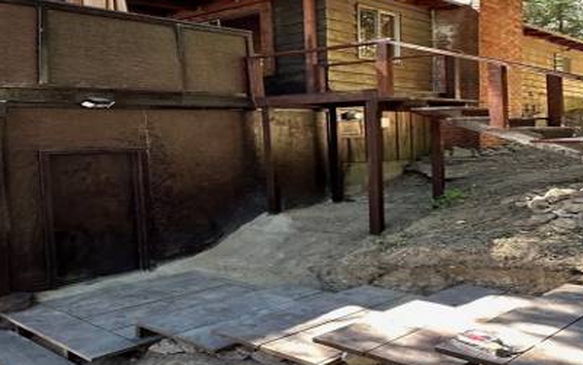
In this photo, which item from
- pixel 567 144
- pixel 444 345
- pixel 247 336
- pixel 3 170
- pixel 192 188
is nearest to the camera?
pixel 444 345

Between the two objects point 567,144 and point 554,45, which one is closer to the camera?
point 567,144

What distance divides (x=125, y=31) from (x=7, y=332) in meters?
4.21

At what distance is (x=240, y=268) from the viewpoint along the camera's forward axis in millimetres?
7935

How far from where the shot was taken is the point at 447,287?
650cm

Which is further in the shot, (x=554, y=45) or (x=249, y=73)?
(x=554, y=45)

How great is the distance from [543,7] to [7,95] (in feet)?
76.5

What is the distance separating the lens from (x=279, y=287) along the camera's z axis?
22.2 feet

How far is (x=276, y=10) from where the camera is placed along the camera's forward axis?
11.3m

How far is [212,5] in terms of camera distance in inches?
469

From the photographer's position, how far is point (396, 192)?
10822 millimetres

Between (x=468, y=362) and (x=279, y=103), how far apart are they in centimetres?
632

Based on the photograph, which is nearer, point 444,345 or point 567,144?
point 444,345

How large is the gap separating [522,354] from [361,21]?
31.3 feet

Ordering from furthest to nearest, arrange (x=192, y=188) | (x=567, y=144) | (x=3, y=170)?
(x=192, y=188)
(x=567, y=144)
(x=3, y=170)

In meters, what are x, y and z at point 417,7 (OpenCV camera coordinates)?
(2.89, -4.17, 13.56)

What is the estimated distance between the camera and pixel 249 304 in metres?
5.93

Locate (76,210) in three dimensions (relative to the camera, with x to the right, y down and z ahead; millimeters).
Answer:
(-2812, 369, 6807)

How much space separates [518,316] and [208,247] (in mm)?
5229

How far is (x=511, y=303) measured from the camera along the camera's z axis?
5411mm

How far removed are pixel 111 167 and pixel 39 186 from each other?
1.12 meters

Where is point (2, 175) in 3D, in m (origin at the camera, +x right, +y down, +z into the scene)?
(-3.34, -0.07, 5.85)

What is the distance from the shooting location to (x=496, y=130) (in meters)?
7.57
